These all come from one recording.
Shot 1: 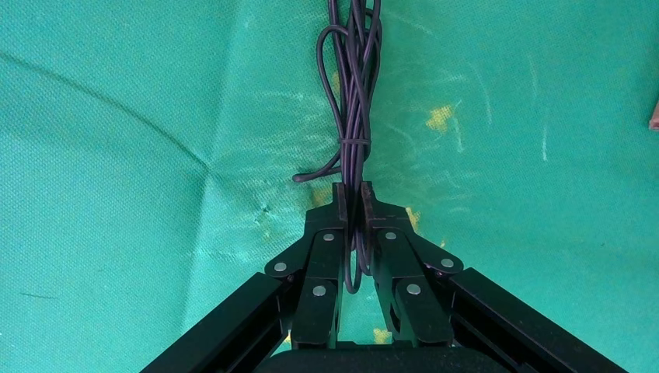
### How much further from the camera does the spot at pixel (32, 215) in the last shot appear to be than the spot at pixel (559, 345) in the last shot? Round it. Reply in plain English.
That's about 9 centimetres.

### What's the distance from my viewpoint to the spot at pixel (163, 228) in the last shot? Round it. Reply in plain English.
Its depth is about 18 centimetres.

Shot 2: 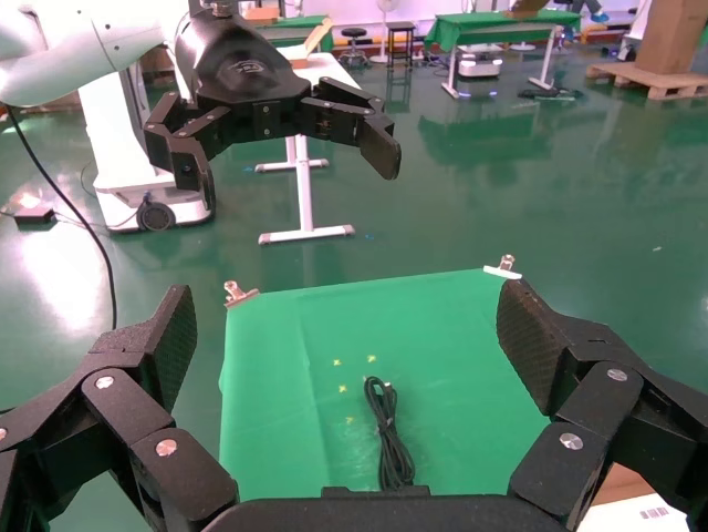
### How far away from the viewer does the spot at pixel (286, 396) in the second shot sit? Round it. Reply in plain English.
It's roughly 74 centimetres from the lens.

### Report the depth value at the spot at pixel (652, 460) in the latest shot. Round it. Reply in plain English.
Close to 10 centimetres.

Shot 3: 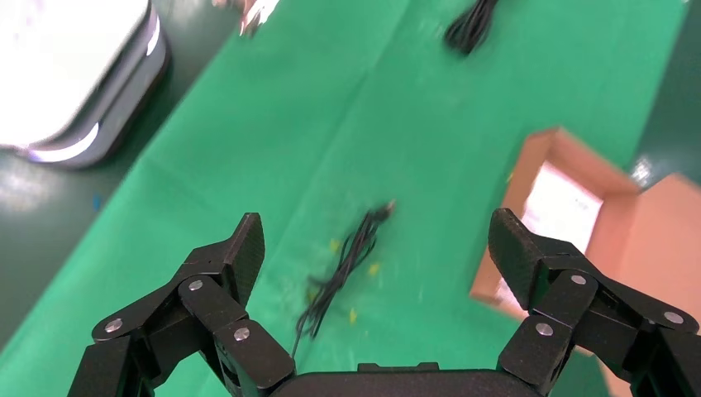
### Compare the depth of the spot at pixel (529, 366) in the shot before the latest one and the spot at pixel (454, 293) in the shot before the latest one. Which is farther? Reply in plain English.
The spot at pixel (454, 293) in the shot before the latest one is the more distant one.

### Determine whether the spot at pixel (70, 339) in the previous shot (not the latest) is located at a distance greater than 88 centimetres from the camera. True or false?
True.

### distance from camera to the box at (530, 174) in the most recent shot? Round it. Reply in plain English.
Looks like 47 centimetres.

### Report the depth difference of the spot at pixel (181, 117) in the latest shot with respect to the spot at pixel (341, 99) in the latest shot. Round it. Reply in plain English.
Something like -6 centimetres.

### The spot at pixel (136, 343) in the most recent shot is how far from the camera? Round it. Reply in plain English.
8 centimetres or so.

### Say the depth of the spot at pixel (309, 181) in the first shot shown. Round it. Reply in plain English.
Maybe 18 centimetres.

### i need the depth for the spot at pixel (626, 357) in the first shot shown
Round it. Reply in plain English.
26 centimetres from the camera.

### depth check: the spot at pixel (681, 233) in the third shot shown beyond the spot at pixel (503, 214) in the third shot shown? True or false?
True.

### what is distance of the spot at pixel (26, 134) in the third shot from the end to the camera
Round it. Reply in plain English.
Somewhere near 15 centimetres.

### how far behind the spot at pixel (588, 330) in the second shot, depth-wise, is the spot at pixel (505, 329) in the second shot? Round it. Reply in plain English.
The spot at pixel (505, 329) in the second shot sits 3 centimetres further back.

